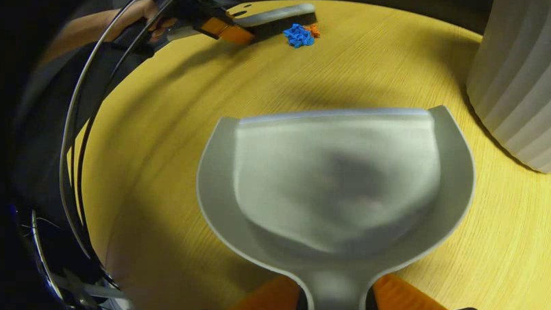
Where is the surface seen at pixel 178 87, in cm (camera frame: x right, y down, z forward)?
(-16.7, -12.5, 32.3)

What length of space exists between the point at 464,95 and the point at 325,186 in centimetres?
19.8

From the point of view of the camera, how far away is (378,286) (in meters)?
0.089

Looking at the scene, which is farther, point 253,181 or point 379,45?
point 379,45

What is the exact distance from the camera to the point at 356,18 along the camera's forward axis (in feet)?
1.005

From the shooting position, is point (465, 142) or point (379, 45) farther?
point (379, 45)

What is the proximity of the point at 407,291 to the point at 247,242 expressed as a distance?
105 millimetres

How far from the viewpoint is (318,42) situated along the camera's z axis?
27.9 cm

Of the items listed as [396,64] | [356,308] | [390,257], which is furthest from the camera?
[396,64]

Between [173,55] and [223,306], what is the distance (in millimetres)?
540

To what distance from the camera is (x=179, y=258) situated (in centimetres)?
17.2

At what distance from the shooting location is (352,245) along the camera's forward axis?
0.429 ft

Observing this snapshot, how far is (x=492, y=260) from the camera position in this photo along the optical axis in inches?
3.34

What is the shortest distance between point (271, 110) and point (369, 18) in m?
0.288

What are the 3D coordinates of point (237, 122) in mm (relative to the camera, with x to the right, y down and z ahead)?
(-36, -34, 201)

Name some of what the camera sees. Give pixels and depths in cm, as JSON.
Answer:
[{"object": "grey dustpan", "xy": [337, 183], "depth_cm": 15.5}, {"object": "broom", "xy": [275, 15], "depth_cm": 29.4}]

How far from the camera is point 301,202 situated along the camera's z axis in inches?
6.19

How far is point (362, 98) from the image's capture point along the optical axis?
20.0 cm
